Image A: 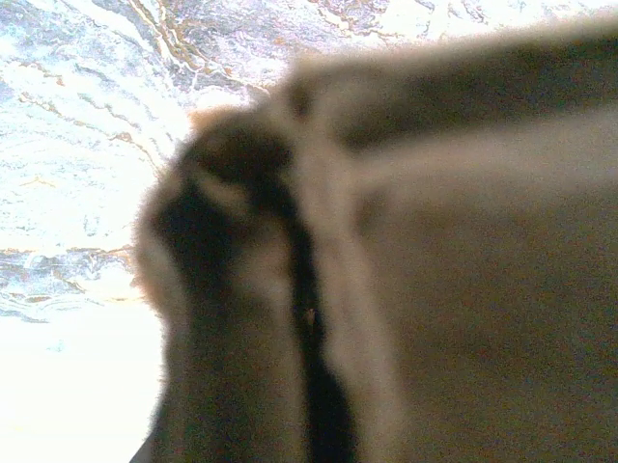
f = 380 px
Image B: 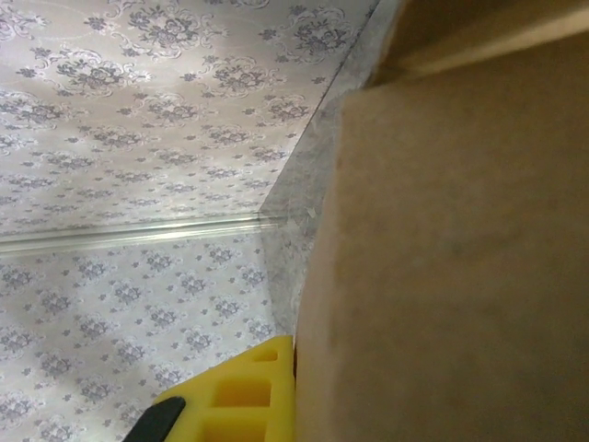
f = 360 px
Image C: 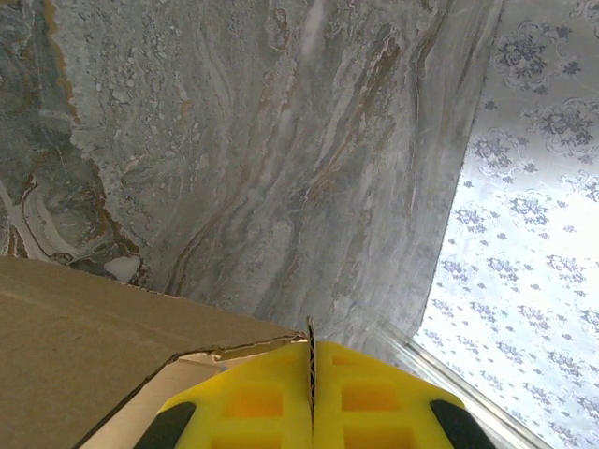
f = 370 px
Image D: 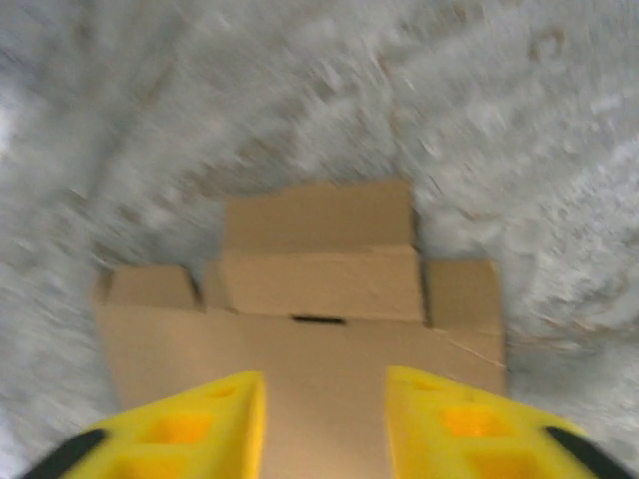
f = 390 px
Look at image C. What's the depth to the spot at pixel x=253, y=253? Somewhere near 28.1 centimeters.
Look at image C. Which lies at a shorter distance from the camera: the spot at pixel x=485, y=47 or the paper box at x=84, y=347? The paper box at x=84, y=347 is the nearer one.
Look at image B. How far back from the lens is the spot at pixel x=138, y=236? Close to 75.1 centimeters.
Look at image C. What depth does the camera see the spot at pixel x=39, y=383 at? Looks like 9.3 centimeters.
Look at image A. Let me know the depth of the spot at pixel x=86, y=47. The spot at pixel x=86, y=47 sits about 25.4 centimeters away.
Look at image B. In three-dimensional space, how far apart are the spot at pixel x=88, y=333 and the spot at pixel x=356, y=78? Looks like 68.1 centimeters.
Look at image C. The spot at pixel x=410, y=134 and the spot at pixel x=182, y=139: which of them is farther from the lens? Farther: the spot at pixel x=410, y=134
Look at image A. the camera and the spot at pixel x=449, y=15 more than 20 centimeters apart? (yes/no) Yes
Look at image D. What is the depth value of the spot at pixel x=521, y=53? 17.4 centimeters from the camera.
